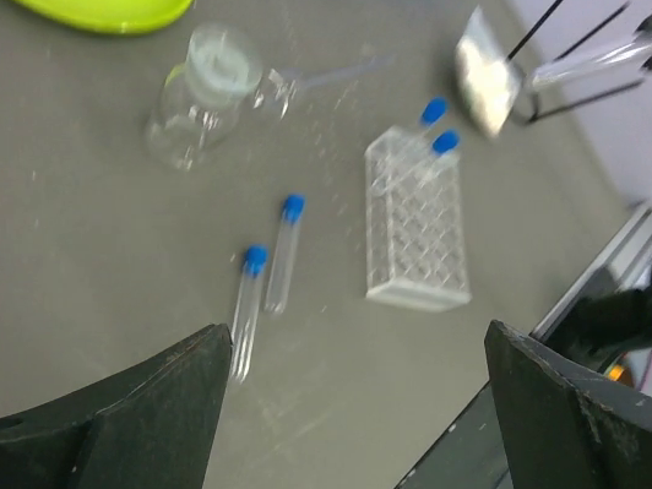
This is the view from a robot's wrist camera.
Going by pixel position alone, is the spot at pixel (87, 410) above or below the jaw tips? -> The spot at pixel (87, 410) appears below the jaw tips in the picture.
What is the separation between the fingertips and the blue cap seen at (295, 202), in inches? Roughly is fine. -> Estimated at 8 in.
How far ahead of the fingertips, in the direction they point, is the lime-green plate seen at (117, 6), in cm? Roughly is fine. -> I'd say 25 cm.
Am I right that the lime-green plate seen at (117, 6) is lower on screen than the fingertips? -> No.
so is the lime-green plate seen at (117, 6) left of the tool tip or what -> Yes
